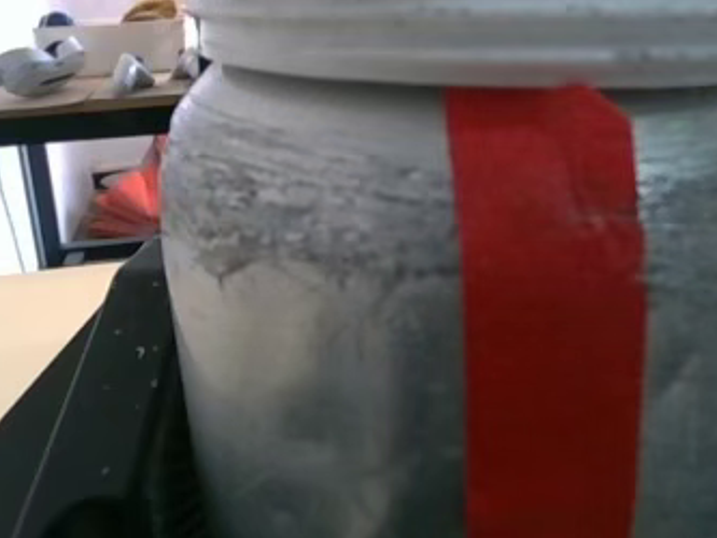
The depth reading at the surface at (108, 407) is six centimetres.
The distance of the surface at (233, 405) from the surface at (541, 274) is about two centimetres.
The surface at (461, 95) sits six centimetres from the camera.
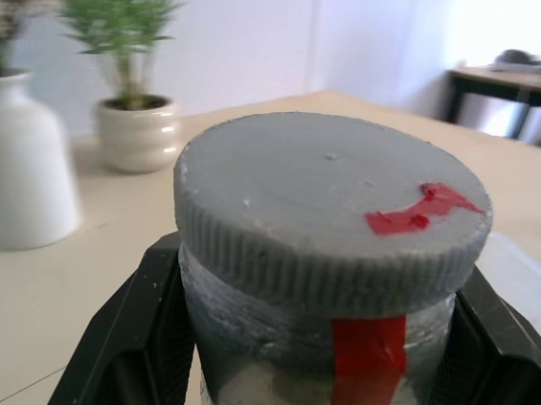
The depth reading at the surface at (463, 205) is six centimetres.
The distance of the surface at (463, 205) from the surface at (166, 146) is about forty-three centimetres.
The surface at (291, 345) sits six centimetres from the camera.
